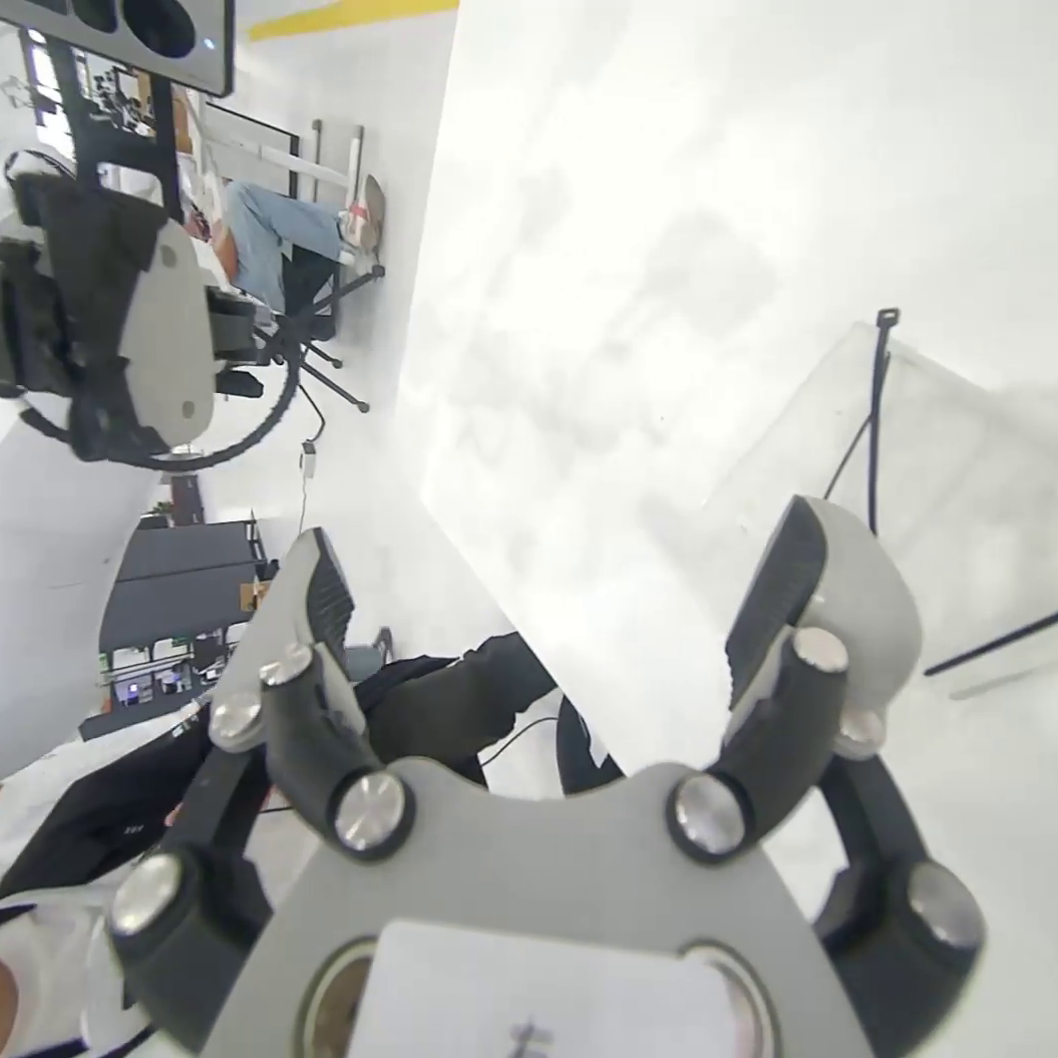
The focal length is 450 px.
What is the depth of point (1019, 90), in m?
0.127
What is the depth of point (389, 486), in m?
2.353
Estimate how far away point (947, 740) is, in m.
0.147
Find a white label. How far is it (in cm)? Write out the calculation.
Position in the image: (444, 991)
Opposite edges: (366, 989), (725, 989)
Apparent span = 725 - 366 = 359 px
Actual span ~ 3.7 cm
Depth = focal length * actual span / apparent span = 450 * 3.7 / 359 = 4.6 cm
